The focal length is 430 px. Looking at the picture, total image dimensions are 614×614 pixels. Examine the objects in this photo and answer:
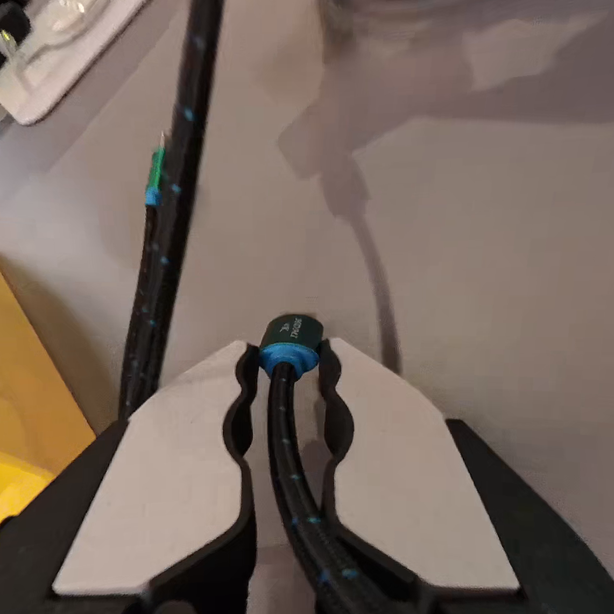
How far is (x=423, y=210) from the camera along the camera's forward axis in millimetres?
202

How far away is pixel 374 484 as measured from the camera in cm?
7.5

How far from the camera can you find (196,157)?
0.348ft

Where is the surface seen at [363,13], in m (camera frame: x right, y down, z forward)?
(0.032, -0.164, 0.285)

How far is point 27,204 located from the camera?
351 millimetres

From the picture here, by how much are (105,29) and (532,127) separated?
1.254 feet

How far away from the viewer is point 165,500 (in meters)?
0.070

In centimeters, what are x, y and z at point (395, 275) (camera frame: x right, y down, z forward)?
(3.8, -1.1, 19.1)

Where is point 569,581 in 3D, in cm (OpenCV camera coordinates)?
(3.8, 4.0, 5.8)

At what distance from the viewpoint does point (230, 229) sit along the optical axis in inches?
9.68

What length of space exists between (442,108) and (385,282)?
3.67 inches

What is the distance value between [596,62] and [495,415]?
0.512 feet

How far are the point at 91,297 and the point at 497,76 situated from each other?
244 millimetres

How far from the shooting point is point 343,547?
0.210ft

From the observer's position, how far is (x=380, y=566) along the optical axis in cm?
6.0

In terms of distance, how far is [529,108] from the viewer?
0.206 metres
